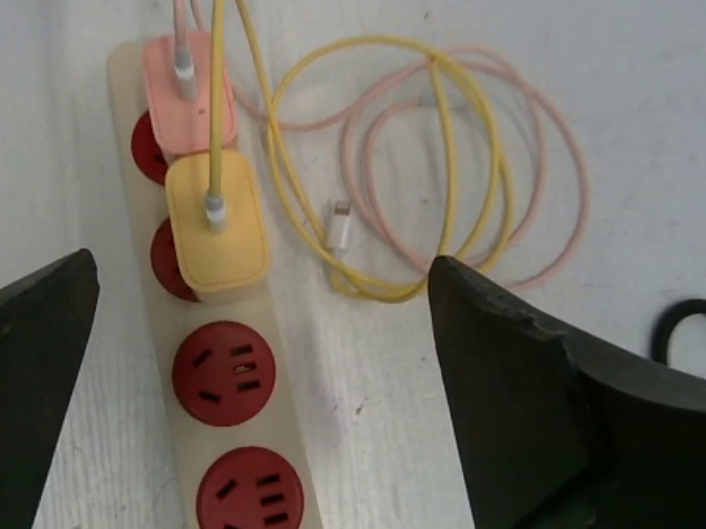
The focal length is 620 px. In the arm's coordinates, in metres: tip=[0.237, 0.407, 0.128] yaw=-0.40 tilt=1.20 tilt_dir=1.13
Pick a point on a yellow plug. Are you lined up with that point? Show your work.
Yellow plug: at (226, 262)
Going straight down, the gripper lands at: (245, 314)
Error right in the picture ≈ -0.008 m
Error up in the picture ≈ 0.009 m
Picture right, in the arm's axes = (cos(yaw), sin(yaw)) = (cos(-0.40), sin(-0.40)) = (0.921, -0.389)
Picture up, in the arm's axes = (-sin(yaw), cos(yaw)) = (0.389, 0.921)
Move = error right * picture right + error up * picture up = -0.008 * (0.921, -0.389) + 0.009 * (0.389, 0.921) = (-0.004, 0.011) m
Goal = tip + move = (0.237, 0.407) + (-0.004, 0.011) = (0.233, 0.418) m
Distance to move = sqrt((-0.004)^2 + 0.011^2) = 0.012 m
Lined up (within 0.02 m)? 0.012 < 0.02, so yes
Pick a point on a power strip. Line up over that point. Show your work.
Power strip: at (246, 487)
Going straight down, the gripper lands at: (245, 314)
Error right in the picture ≈ 0.002 m
Error up in the picture ≈ -0.060 m
Picture right, in the arm's axes = (cos(yaw), sin(yaw)) = (cos(-0.40), sin(-0.40)) = (0.921, -0.389)
Picture up, in the arm's axes = (-sin(yaw), cos(yaw)) = (0.389, 0.921)
Move = error right * picture right + error up * picture up = 0.002 * (0.921, -0.389) + (-0.060) * (0.389, 0.921) = (-0.021, -0.056) m
Goal = tip + move = (0.237, 0.407) + (-0.021, -0.056) = (0.216, 0.351) m
Distance to move = sqrt((-0.021)^2 + (-0.056)^2) = 0.060 m
Lined up before the move (within 0.02 m)? 0.060 >= 0.02, so no
